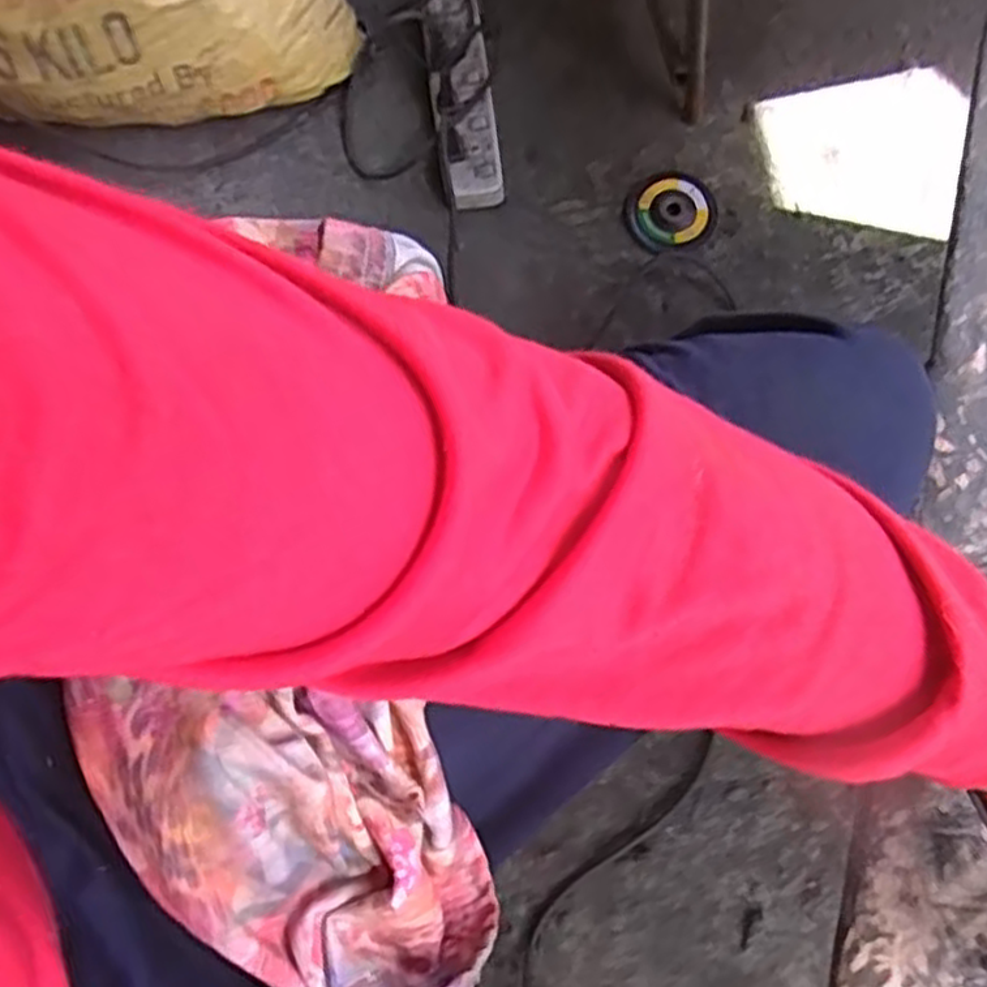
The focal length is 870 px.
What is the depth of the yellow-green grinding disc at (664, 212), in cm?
92.1
